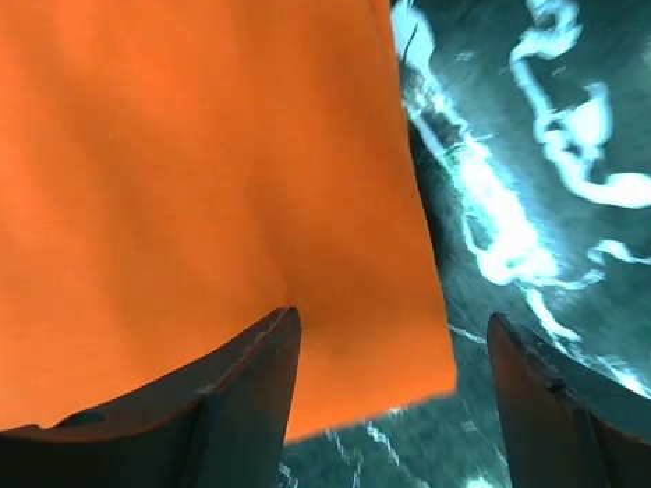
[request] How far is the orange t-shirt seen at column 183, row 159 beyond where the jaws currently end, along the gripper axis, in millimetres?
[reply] 26
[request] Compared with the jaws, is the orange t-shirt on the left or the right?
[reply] left
